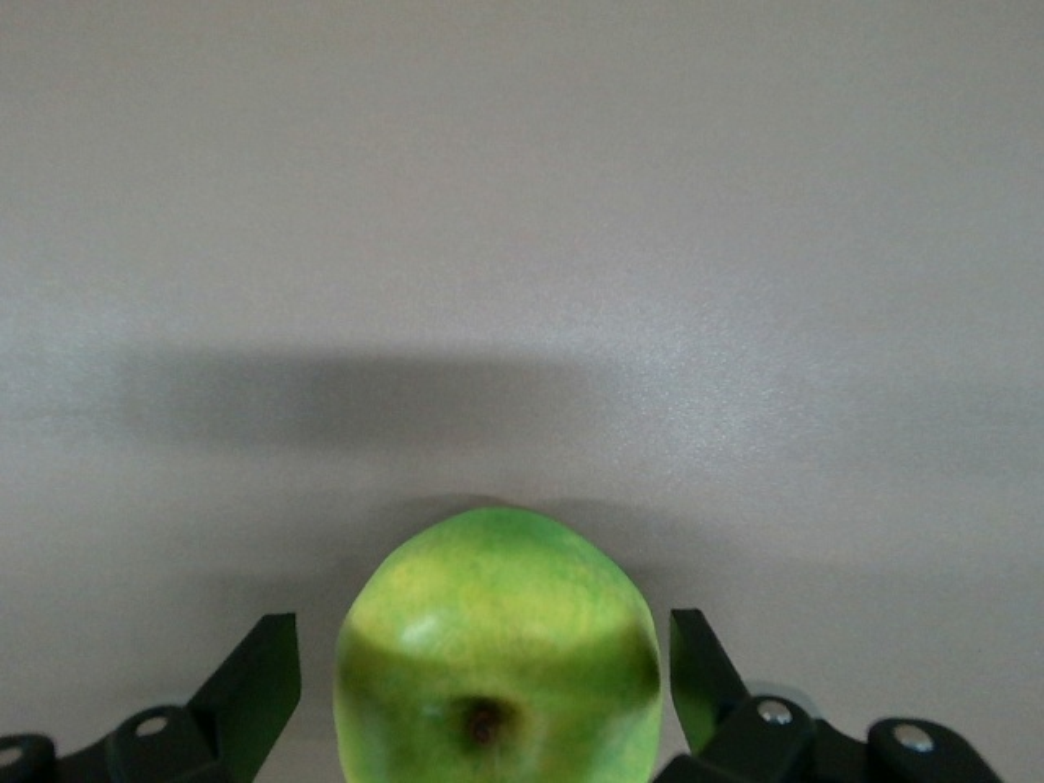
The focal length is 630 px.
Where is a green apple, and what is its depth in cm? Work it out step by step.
Location: (498, 653)
Edges: (338, 645), (656, 645)
Size in pixels = 656 - 338 = 318 px
True size ≈ 7.3 cm
Distance from the camera = focal length * true size / size in pixels = 630 * 7.3 / 318 = 14.5 cm
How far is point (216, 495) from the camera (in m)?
0.199
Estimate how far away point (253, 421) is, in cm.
19.9
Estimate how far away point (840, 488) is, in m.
0.196
